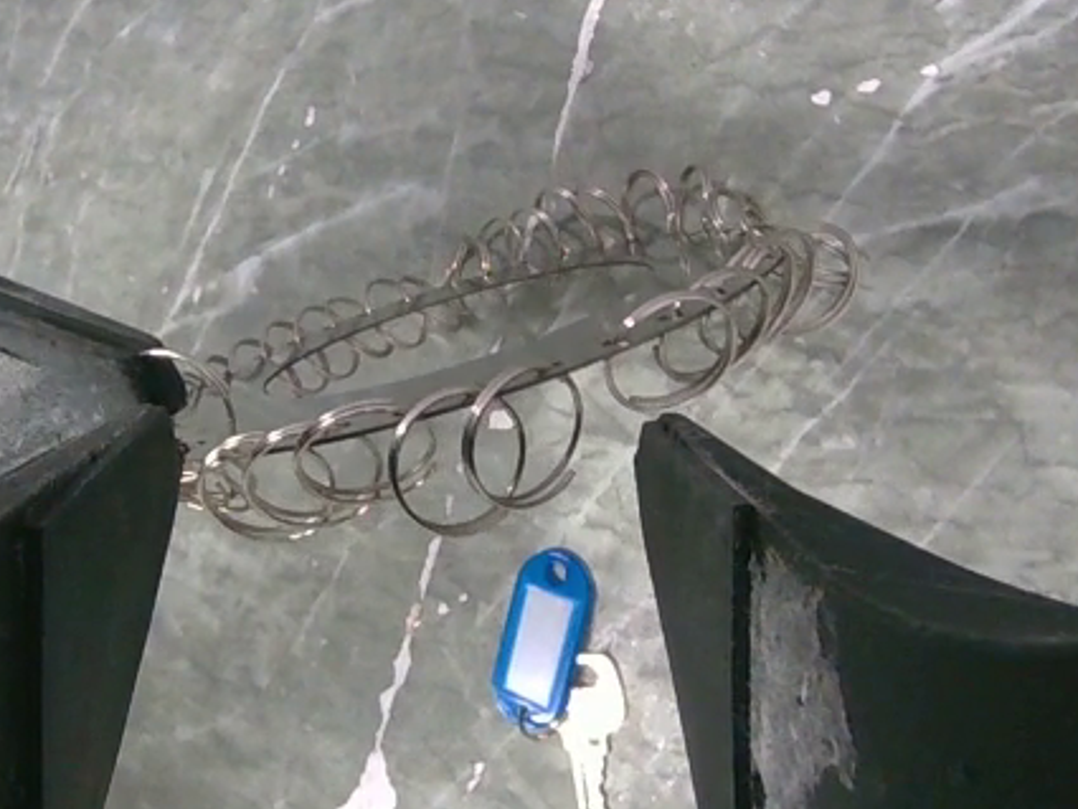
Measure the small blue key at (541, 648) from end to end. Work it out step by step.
Physical span: about 5.0 cm
Edge pixels: (522, 726), (565, 551)
Apparent span = sqrt((565 - 522)^2 + (726 - 551)^2) = 180 px
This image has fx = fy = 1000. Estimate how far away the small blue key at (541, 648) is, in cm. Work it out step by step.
Distance = focal length * physical span / apparent span = 1000 * 5.0 / 180 = 27.8 cm
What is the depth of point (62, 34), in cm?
44.6
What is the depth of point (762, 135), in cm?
24.6
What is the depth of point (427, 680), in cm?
29.9
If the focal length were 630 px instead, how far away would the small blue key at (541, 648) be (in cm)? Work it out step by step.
Distance = focal length * physical span / apparent span = 630 * 5.0 / 180 = 17.5 cm
